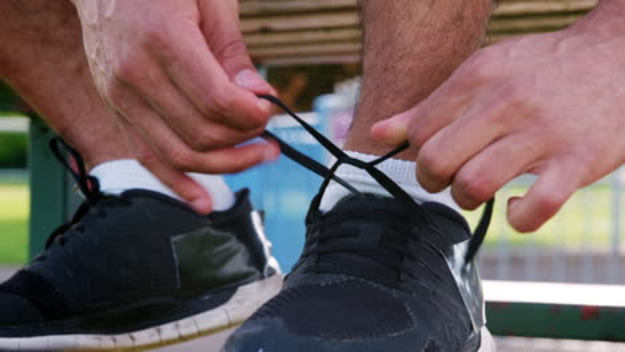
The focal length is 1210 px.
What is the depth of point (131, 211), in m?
0.736
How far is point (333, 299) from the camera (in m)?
0.573
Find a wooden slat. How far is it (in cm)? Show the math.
Pixel: (301, 22)
Edge pixels: (241, 26), (358, 18)
Span in the image = sqrt((358 - 241)**2 + (26 - 18)**2) = 117 px
Physical span ~ 10.6 cm
Depth = focal length * physical span / span in the image = 1210 * 10.6 / 117 = 109.6 cm
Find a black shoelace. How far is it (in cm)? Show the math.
Pixel: (371, 172)
Edge pixels: (259, 95), (484, 236)
Span in the image = sqrt((484 - 259)**2 + (236 - 95)**2) = 266 px
Physical span ~ 13.0 cm
Depth = focal length * physical span / span in the image = 1210 * 13.0 / 266 = 59.1 cm
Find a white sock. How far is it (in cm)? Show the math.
Pixel: (147, 180)
Edge pixels: (91, 171), (234, 195)
Span in the image = sqrt((234 - 91)**2 + (195 - 171)**2) = 145 px
Physical span ~ 9.1 cm
Depth = focal length * physical span / span in the image = 1210 * 9.1 / 145 = 75.9 cm
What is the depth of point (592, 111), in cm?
52.6
